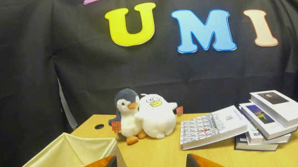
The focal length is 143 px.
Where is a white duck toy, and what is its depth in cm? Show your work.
Pixel: (156, 115)
Endpoints: (137, 112), (176, 120)
Size in pixels = sqrt((176 - 137)**2 + (120 - 112)**2) = 40 px
Physical size ~ 16.0 cm
Depth = focal length * physical size / size in pixels = 143 * 16.0 / 40 = 57.2 cm
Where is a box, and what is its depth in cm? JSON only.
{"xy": [73, 152], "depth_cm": 36.9}
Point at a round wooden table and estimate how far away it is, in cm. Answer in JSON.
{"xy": [164, 161], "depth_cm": 43.5}
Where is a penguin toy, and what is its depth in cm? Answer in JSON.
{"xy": [127, 115], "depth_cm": 55.5}
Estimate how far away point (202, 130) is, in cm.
48.1
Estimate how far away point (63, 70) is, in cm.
92.9
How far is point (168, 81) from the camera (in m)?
0.835
